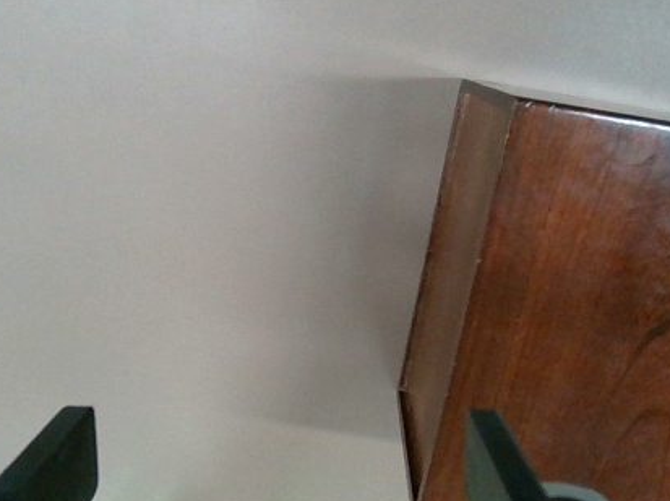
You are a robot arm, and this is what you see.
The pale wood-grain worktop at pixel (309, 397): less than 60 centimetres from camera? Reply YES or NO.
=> Pale wood-grain worktop not visible
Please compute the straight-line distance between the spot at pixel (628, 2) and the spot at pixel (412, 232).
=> 29.9 centimetres
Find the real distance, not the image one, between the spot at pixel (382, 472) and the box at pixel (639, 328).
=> 39.2 centimetres
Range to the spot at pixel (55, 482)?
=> 13.0 centimetres
